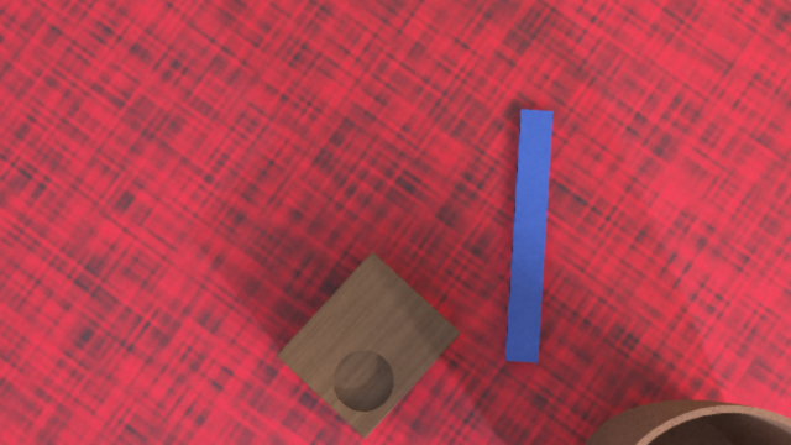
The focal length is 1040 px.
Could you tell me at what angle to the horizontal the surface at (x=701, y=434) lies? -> 0 degrees
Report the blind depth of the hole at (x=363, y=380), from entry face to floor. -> 0.7 centimeters
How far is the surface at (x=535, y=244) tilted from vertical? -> 90 degrees
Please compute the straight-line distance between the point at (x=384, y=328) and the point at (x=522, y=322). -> 9.2 centimeters
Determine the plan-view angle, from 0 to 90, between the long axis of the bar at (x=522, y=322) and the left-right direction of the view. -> 86 degrees
